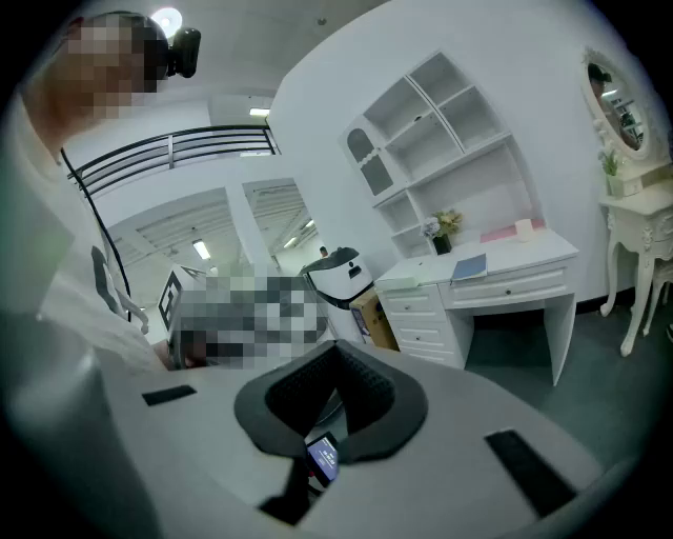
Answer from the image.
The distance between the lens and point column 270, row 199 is 2746 mm.
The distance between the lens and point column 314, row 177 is 1865 mm.
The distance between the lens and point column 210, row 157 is 1734 mm.
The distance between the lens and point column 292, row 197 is 3085 mm.
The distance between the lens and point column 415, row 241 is 1250 mm.
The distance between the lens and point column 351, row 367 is 85 mm.
